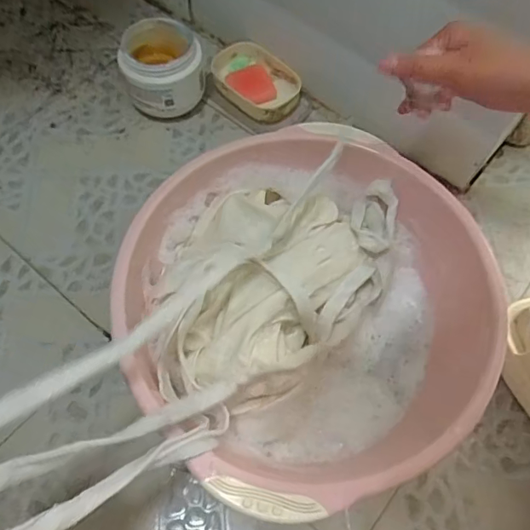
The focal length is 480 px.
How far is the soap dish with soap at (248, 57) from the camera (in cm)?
63.9
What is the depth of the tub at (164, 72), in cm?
59.9
